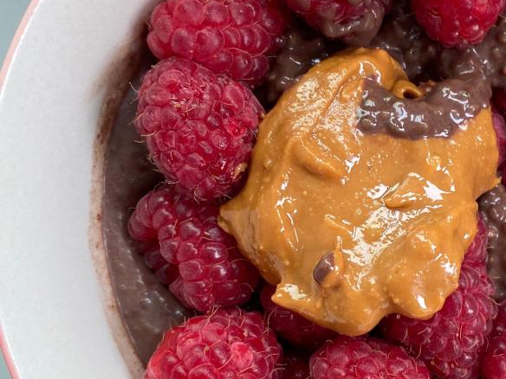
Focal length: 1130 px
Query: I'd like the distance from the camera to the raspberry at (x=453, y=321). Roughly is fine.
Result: 0.19 metres, roughly.
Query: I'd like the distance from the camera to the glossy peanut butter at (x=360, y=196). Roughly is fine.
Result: 0.18 metres, roughly.
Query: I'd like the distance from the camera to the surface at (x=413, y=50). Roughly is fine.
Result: 0.20 metres, roughly.
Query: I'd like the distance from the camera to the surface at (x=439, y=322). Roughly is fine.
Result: 0.19 metres, roughly.
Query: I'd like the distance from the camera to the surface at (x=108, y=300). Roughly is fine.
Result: 0.19 metres, roughly.
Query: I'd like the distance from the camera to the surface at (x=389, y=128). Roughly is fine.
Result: 0.18 metres, roughly.
